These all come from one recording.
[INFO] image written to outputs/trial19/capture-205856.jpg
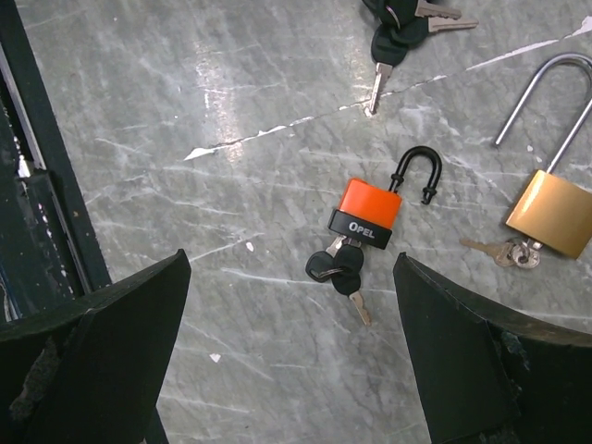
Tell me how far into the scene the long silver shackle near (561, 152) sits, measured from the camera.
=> 25.5 cm
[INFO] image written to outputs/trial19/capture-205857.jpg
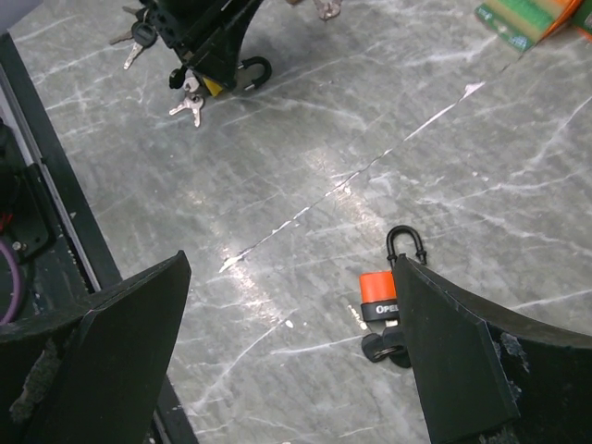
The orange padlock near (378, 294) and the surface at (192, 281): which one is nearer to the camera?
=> the orange padlock near (378, 294)
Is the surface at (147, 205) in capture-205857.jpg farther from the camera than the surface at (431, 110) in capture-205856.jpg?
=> yes
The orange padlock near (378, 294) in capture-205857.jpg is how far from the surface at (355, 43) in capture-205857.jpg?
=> 27.5 cm
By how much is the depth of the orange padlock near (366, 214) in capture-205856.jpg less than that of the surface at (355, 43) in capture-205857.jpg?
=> 13.8 cm
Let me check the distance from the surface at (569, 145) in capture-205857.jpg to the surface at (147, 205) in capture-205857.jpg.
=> 43.3 cm
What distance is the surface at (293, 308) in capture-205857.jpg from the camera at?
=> 35.1 cm
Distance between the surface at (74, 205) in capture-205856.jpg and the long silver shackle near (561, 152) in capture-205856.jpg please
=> 39.5 cm
